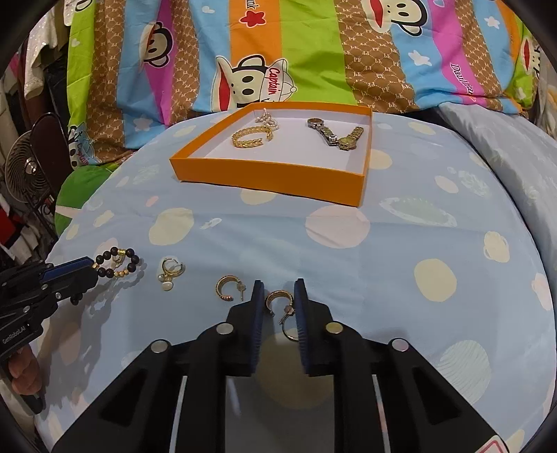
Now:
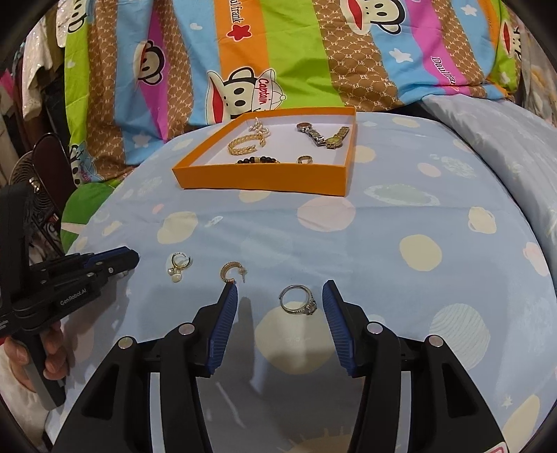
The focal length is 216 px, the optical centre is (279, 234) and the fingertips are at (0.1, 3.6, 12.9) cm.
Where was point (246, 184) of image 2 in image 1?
[250, 182]
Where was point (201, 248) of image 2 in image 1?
[196, 254]
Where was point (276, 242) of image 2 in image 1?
[281, 256]
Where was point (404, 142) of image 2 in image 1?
[421, 150]
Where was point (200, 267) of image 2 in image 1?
[194, 276]
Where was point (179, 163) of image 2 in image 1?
[177, 153]
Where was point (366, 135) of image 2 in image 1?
[380, 138]
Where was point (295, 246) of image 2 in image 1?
[302, 262]
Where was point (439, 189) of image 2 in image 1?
[457, 208]
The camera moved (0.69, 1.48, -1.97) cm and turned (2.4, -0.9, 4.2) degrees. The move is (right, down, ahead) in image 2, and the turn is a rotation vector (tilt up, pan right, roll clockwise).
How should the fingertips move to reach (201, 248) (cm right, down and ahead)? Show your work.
Match in image 1: (196, 254)
Lens distortion: small
With the camera's turn undone = (196, 254) rotated by (-2.4, 0.9, -4.2) degrees = (201, 269)
Shift in y = 269 - 248 = 21 px
Pixels from centre = 269 - 234 = 35 px
Depth = (focal length * move down - pixels from centre * move ahead) / shift = (216 * 1.48 - 35 * (-1.97)) / 21 = (319.68 - (-68.95)) / 21 = 388.63 / 21 = 18.5 cm
Right of the camera ~ -7.0 cm
Down from the camera ~ 1.2 cm
From the fingertips = (right, down, depth) - fingertips = (-7.0, 1.2, 18.5) - (0.1, 3.6, 12.9) = (-7.1, -2.4, 5.6) cm
Would closing now pinch that exact spot? no
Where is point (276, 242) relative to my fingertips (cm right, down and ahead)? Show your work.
Match in image 1: (281, 256)
Lens distortion: small
With the camera's turn undone = (281, 256) rotated by (-2.4, 0.9, -4.2) degrees = (286, 265)
Shift in y = 265 - 242 = 23 px
Pixels from centre = 265 - 234 = 31 px
Depth = (focal length * move down - pixels from centre * move ahead) / shift = (216 * 1.48 - 31 * (-1.97)) / 23 = (319.68 - (-61.07)) / 23 = 380.75 / 23 = 16.6 cm
Right of the camera = (x - centre x) * depth / focal length = (276 - 279) * 16.6 / 216 = -0.2 cm
Down from the camera = (y - centre y) * depth / focal length = (242 - 234) * 16.6 / 216 = 0.6 cm
From the fingertips = (right, down, depth) - fingertips = (-0.2, 0.6, 16.6) - (0.1, 3.6, 12.9) = (-0.3, -3.0, 3.7) cm
Would closing now pinch that exact spot? no
